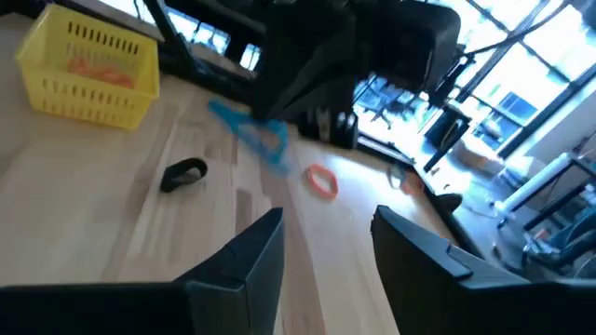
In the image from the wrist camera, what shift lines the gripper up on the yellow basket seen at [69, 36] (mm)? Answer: Left 293 millimetres, up 76 millimetres.
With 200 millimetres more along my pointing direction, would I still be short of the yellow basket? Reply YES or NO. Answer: YES.
